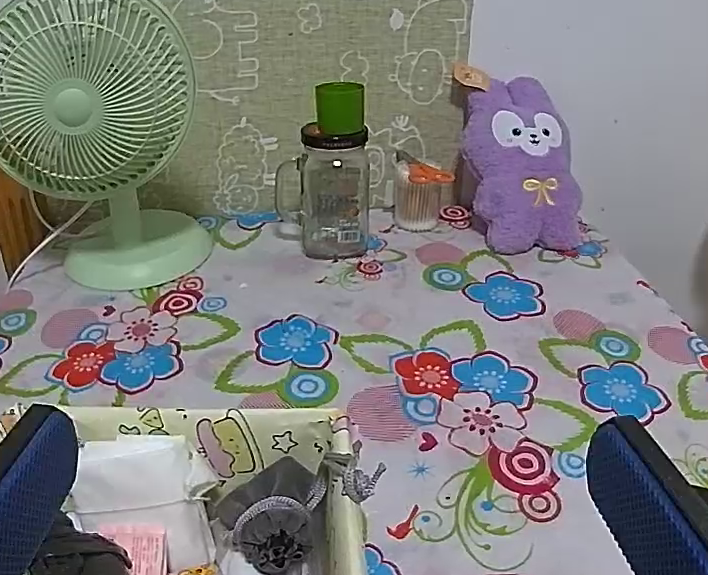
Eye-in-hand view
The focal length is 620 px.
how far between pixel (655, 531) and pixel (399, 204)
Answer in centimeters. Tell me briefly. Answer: The direct distance between pixel (655, 531) and pixel (399, 204) works out to 68 centimeters.
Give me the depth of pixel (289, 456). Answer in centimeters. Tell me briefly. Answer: The range from the camera to pixel (289, 456) is 33 centimeters.
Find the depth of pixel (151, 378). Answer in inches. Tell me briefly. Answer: Measured from the camera, pixel (151, 378) is 20 inches away.
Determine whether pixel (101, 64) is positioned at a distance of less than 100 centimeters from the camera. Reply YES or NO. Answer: YES
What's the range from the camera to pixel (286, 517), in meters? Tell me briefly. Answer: Pixel (286, 517) sits 0.29 meters from the camera.
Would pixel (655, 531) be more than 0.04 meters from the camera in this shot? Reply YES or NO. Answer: YES
